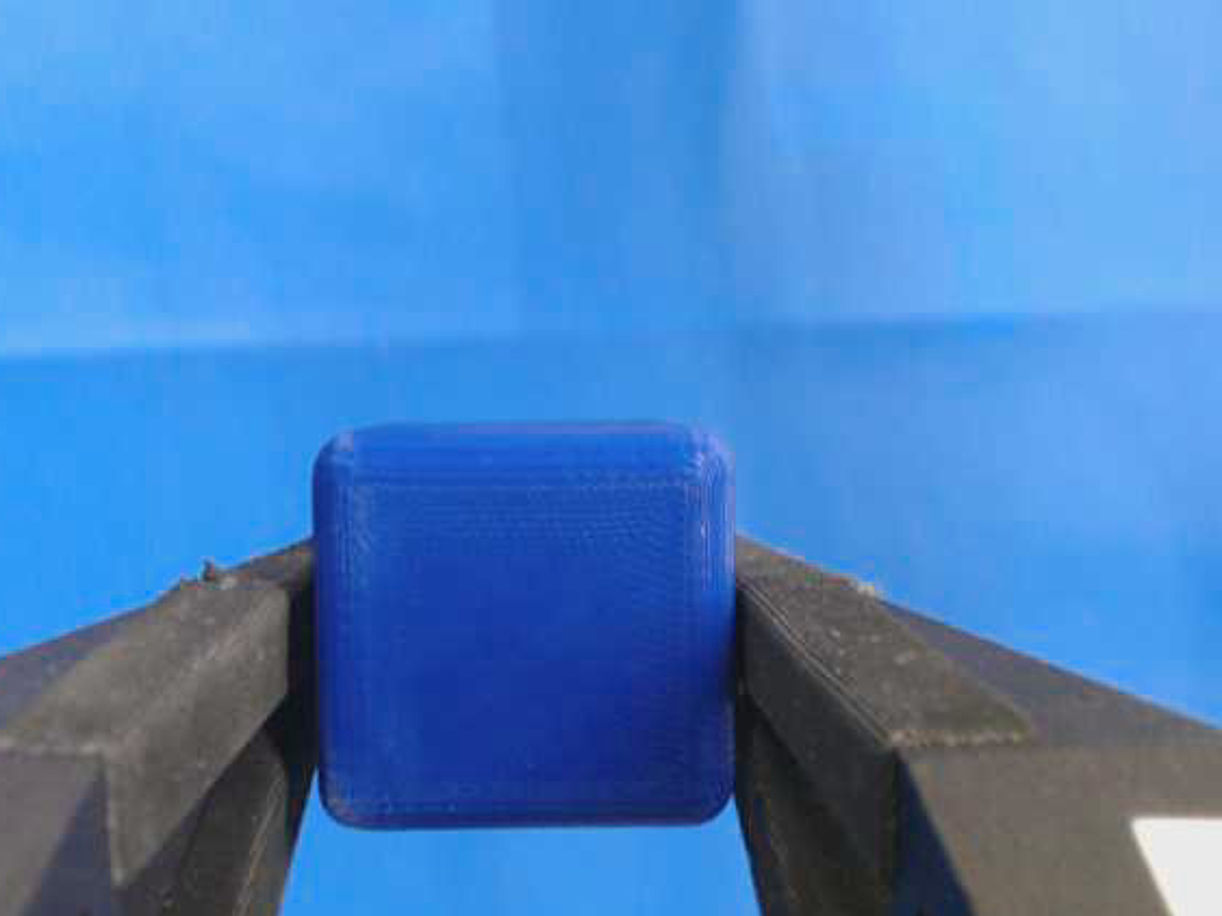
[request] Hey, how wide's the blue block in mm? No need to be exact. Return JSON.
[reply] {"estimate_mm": 42}
